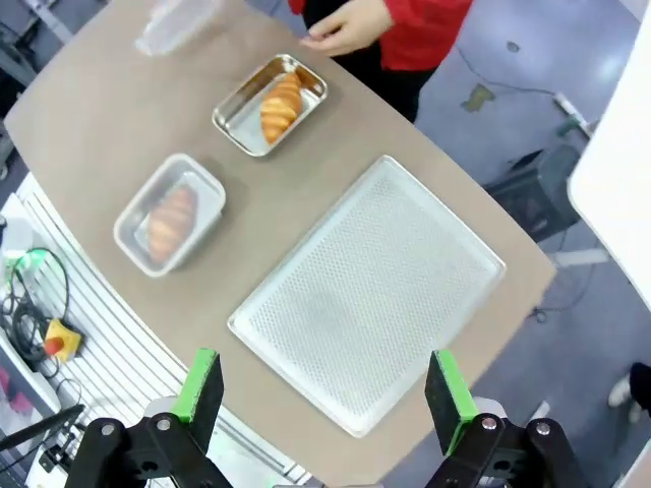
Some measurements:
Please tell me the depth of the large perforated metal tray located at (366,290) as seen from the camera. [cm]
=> It's roughly 62 cm from the lens.
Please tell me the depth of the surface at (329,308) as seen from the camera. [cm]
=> It's roughly 61 cm from the lens.
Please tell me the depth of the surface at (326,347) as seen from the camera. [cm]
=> It's roughly 61 cm from the lens.
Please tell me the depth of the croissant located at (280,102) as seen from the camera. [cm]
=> It's roughly 59 cm from the lens.
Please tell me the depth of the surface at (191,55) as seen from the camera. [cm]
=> It's roughly 65 cm from the lens.
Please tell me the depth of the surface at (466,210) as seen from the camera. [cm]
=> It's roughly 63 cm from the lens.
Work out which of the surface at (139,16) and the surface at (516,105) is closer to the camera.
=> I'd say the surface at (139,16).
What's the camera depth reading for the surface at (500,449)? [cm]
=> Approximately 8 cm.
